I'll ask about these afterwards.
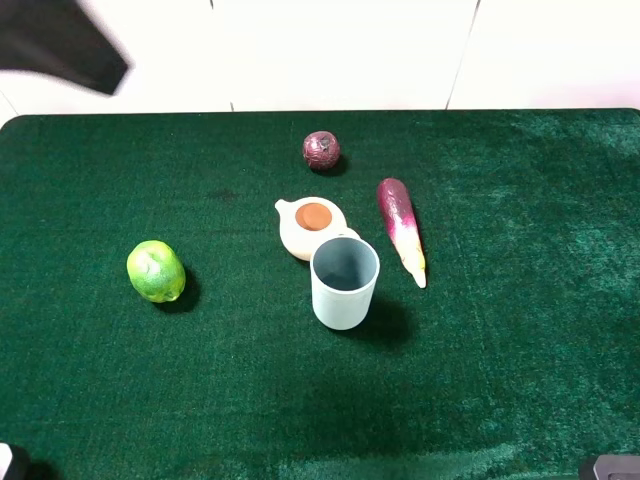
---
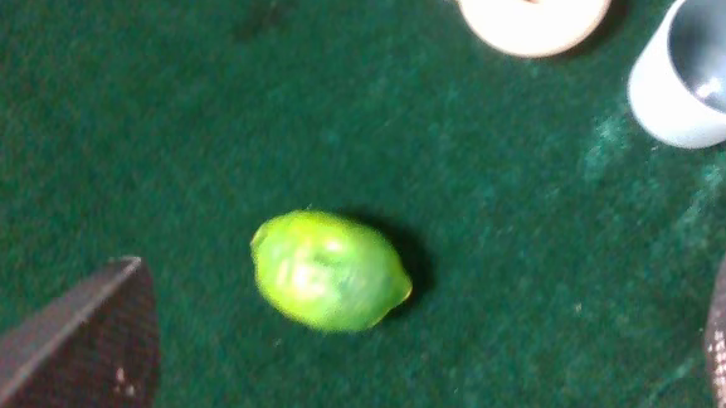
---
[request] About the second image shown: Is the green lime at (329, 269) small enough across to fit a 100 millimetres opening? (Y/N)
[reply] Y
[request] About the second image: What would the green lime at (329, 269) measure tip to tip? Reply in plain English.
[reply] Based on the photo, the length of the green lime at (329, 269) is estimated at 88 millimetres.
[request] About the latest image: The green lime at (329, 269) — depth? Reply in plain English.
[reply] From where the picture was taken, the green lime at (329, 269) is about 397 millimetres away.
